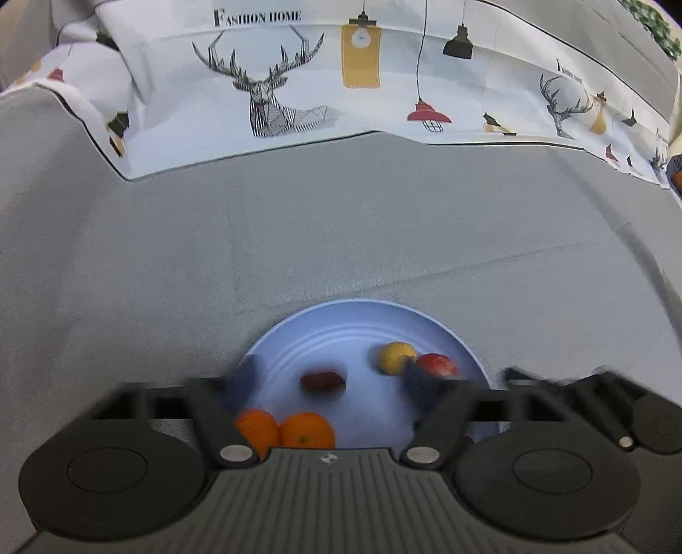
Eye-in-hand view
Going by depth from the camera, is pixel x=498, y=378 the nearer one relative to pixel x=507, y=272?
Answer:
yes
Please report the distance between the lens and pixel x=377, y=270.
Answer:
0.282 m
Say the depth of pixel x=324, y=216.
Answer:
0.309 m
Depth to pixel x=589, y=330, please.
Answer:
0.269 m
